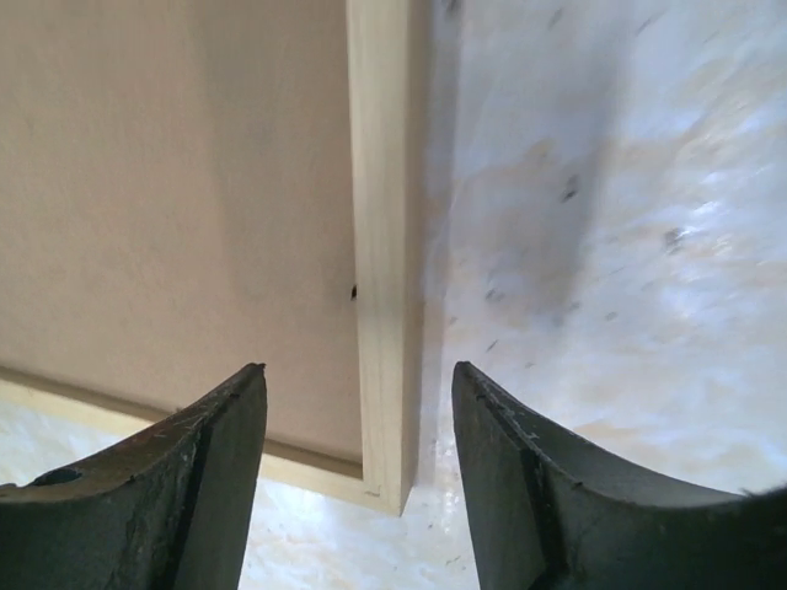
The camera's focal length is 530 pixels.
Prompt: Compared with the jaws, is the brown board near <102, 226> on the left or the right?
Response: Left

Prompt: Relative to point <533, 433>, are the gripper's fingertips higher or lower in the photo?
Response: Higher

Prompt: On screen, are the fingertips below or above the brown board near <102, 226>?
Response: Below

